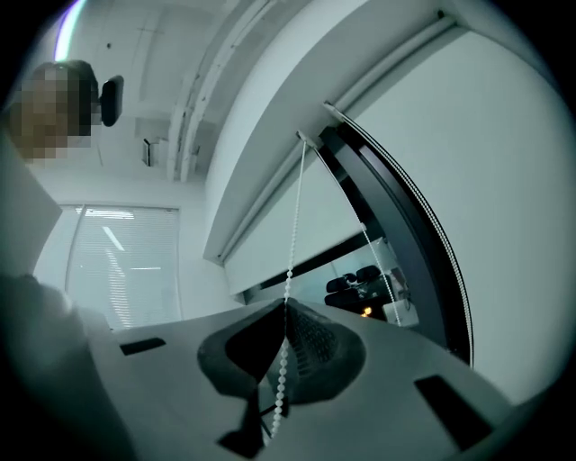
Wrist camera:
How much deeper does point <195, 255> sit in the image than point <302, 208> in millimetres?
approx. 674 mm
Which sits closer to the camera, point <312, 185> or point <257, 212>, in this frame?
point <312, 185>
Need depth of point <285, 219> from the camera. I need it in millimetres.
approx. 574 mm
the depth at point <218, 247> in millimetres?
approx. 1087 mm
the depth at point <247, 112> in millimetres?
approx. 489 mm
